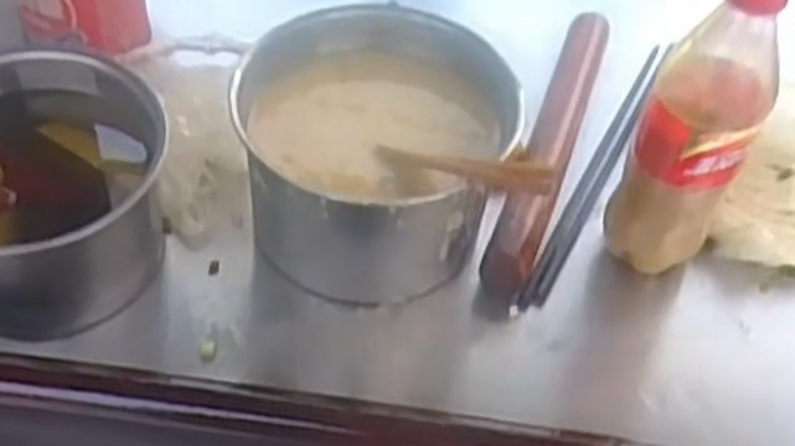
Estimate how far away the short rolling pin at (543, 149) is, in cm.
71.4
